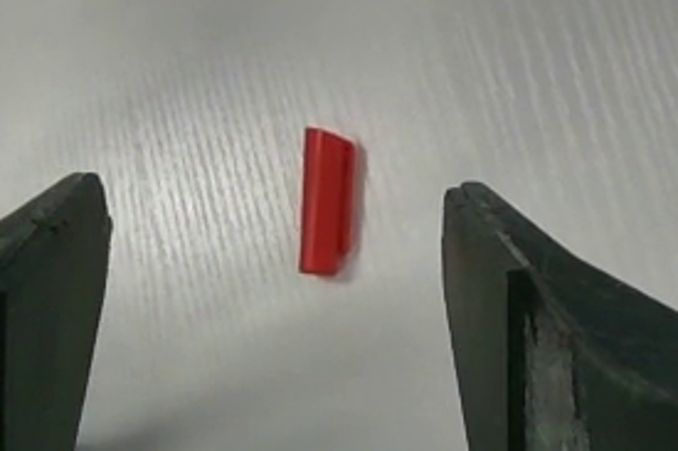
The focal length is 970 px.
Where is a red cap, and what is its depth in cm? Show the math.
Location: (326, 200)
Edge pixels: (325, 274), (332, 132)
Apparent size = √((332 − 325)² + (274 − 132)²) = 142 px
True size ≈ 4.0 cm
Distance from the camera = focal length × true size / apparent size = 970 × 4.0 / 142 = 27.3 cm
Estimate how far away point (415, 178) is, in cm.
27.3
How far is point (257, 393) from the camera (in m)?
0.28
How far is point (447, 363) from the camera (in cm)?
25.7
